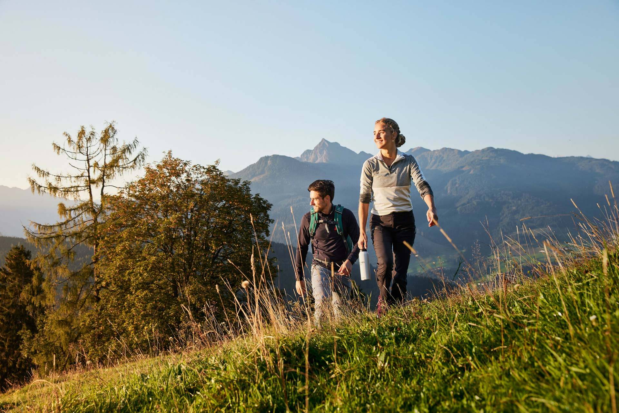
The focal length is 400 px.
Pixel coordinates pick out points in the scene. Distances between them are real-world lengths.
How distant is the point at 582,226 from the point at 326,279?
2.97 m

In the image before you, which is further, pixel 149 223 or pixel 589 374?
pixel 149 223

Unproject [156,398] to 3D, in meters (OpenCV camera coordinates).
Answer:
(-1.13, 1.42, 2.93)

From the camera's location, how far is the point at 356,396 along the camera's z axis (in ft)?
7.18

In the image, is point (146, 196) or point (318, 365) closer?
point (318, 365)

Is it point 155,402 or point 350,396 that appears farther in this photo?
point 155,402

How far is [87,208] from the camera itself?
2717 cm

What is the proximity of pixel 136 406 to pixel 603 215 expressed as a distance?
5.15 meters

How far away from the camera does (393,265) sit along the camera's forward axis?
5160 mm

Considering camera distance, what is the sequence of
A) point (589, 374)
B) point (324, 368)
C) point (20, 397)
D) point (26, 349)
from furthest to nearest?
point (26, 349) → point (20, 397) → point (324, 368) → point (589, 374)

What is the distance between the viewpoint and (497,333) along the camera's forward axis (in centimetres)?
237

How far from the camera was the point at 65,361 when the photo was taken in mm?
23922

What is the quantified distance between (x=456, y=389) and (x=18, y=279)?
45.9 metres

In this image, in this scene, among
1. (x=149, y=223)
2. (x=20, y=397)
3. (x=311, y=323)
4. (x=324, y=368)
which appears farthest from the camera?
(x=149, y=223)

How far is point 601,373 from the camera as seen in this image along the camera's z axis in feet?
5.32

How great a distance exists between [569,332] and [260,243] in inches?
645

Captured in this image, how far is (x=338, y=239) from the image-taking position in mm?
5414

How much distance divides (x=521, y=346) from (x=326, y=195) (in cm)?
360

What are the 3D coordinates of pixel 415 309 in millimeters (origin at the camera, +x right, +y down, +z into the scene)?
(1007, 975, 3777)

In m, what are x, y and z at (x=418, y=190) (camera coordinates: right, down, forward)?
(1.32, -0.20, 4.84)

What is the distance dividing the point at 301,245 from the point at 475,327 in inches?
121

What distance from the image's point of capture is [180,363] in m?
3.49

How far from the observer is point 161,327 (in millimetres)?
19391
